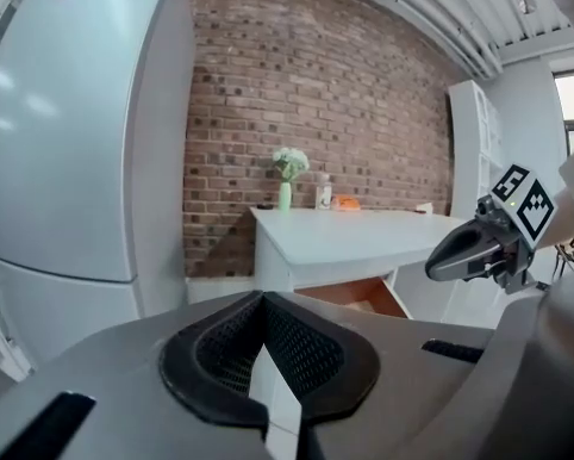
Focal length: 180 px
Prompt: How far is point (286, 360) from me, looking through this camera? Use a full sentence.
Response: From the viewpoint of this photo, point (286, 360) is 9.1 cm away.

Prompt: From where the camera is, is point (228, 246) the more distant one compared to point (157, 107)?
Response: yep

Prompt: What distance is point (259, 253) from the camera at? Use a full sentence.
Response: The estimated depth of point (259, 253) from the camera is 74.1 cm.

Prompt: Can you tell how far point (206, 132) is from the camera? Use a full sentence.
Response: Seen from the camera, point (206, 132) lies at a depth of 70.8 cm.

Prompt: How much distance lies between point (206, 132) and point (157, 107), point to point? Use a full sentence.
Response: The distance separating point (206, 132) and point (157, 107) is roughly 45.0 cm.

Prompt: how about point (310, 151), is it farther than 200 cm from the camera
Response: nope

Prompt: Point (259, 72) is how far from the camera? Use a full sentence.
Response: Point (259, 72) is at a depth of 69.9 cm.

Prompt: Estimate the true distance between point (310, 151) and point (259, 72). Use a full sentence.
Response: The vector from point (310, 151) to point (259, 72) has a length of 50.0 cm.

